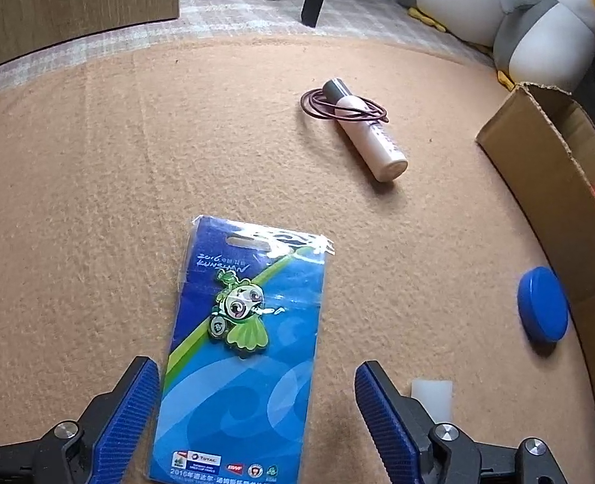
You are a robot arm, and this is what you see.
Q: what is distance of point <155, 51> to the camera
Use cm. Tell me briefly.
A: The estimated depth of point <155, 51> from the camera is 19.5 centimetres.
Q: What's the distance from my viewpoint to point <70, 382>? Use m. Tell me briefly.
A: The distance from the camera to point <70, 382> is 0.101 metres.
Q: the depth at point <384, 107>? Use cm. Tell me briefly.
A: From where the picture was taken, point <384, 107> is about 21.8 centimetres away.
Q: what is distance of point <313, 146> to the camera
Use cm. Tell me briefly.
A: Seen from the camera, point <313, 146> lies at a depth of 18.2 centimetres.
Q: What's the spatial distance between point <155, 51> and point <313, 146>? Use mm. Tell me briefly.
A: distance from point <155, 51> to point <313, 146> is roughly 134 millimetres
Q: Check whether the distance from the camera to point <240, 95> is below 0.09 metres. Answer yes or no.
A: No.
